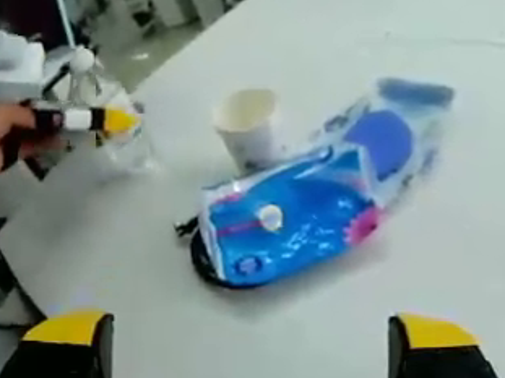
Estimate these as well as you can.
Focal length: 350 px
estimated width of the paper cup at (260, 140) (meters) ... 0.051
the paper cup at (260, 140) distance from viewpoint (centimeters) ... 29.8
